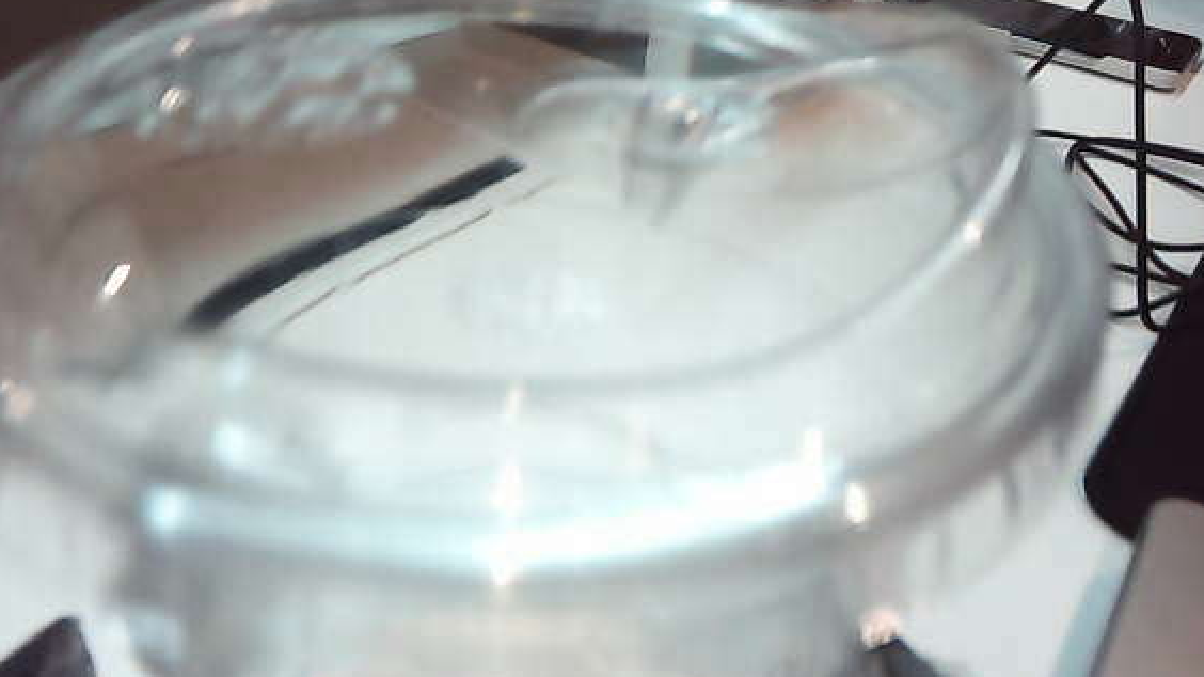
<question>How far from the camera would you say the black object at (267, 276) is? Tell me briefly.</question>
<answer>Roughly 316 mm.</answer>
